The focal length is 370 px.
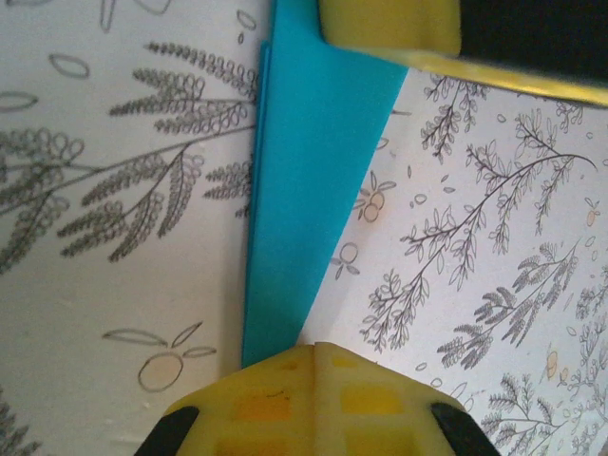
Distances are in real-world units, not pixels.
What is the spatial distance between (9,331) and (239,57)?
6.5 cm

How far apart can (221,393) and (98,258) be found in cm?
3.3

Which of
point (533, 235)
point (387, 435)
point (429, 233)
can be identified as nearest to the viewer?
point (387, 435)

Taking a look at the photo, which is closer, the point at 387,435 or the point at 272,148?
the point at 387,435

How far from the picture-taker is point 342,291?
9.9 cm

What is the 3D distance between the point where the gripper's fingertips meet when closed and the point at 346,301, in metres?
0.018

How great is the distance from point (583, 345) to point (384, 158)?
18.4cm

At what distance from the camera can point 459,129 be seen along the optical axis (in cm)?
11.9

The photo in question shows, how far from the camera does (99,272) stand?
66 mm

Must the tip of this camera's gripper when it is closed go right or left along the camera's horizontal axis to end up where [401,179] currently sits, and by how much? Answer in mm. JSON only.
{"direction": "right", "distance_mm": 25}

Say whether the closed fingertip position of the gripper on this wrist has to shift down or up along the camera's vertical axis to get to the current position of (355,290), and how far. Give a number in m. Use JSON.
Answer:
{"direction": "up", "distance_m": 0.017}

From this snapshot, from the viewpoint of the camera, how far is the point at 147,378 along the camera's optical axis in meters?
0.073

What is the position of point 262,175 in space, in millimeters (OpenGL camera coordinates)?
(-10, 11, -80)

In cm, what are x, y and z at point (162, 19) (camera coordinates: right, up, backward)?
(-2.7, 3.8, -6.7)

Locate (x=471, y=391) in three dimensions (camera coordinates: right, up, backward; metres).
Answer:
(0.063, -0.063, -0.141)

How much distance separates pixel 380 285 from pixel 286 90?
2.33 inches

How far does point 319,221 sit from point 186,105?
0.129 ft

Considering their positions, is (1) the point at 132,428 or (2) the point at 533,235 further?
(2) the point at 533,235

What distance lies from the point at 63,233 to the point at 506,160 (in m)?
0.140

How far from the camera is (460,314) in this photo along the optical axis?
13.1cm

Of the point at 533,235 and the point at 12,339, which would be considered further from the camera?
the point at 533,235

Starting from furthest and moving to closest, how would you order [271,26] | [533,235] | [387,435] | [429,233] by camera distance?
[533,235] → [429,233] → [271,26] → [387,435]

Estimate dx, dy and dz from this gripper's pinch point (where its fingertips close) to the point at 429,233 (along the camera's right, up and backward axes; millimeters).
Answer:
(37, 33, -23)

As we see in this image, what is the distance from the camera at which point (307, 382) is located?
71 mm

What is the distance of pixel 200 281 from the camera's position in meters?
0.077

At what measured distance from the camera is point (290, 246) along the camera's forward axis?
86 millimetres

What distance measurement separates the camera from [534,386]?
17.2 centimetres
